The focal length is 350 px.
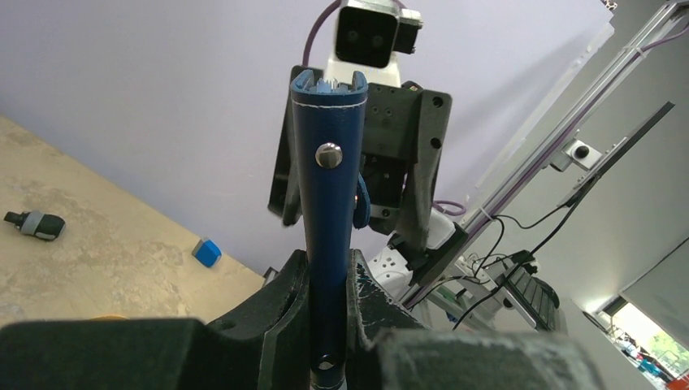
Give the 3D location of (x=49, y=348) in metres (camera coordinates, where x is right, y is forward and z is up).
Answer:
(-0.027, 0.031, -0.013)

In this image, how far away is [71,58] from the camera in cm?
69.1

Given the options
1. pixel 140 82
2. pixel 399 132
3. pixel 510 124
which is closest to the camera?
pixel 399 132

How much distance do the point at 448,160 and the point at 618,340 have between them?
2356 mm

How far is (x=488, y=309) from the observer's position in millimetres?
697

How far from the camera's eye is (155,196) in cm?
77.6

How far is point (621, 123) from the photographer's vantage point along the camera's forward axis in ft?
5.929

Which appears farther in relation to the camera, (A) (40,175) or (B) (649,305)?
(B) (649,305)

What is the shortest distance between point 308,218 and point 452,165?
76.8cm

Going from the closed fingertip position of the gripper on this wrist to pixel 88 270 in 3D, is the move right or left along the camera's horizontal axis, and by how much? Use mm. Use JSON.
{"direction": "left", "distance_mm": 402}

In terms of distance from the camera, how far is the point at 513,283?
2.072 feet

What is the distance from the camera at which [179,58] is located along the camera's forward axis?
69.2 cm

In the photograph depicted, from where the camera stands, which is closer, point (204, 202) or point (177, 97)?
point (177, 97)

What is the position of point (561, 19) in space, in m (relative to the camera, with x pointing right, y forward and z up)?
(0.451, 0.734, 0.381)

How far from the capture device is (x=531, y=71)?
765 millimetres

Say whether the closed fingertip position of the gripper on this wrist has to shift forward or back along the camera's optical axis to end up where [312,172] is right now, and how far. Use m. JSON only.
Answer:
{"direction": "back", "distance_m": 0.059}

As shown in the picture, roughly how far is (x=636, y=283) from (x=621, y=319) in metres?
0.259

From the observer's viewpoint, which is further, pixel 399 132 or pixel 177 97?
pixel 177 97

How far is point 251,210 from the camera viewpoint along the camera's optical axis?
2.590 feet

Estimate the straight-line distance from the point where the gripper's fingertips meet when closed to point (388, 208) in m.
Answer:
0.119

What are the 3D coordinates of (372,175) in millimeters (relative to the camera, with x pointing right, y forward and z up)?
(17, 262, 17)

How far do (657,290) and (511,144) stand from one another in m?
2.178

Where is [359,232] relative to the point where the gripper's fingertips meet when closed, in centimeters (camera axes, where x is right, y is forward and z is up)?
(3.0, 66.1, -5.5)

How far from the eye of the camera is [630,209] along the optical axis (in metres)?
2.020

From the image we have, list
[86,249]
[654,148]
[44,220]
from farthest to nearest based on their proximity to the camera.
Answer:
[654,148], [86,249], [44,220]

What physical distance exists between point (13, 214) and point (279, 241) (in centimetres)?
45.9

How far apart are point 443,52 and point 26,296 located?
80.5cm
